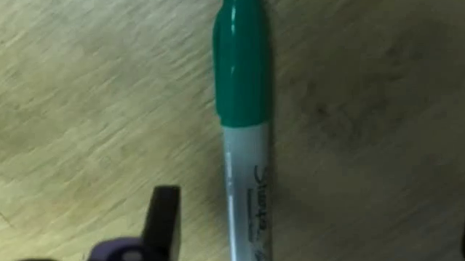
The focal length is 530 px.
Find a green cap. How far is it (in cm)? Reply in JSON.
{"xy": [241, 38], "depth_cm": 20.3}
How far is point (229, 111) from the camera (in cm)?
21.1
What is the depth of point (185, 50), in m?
0.22
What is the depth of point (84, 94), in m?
0.23
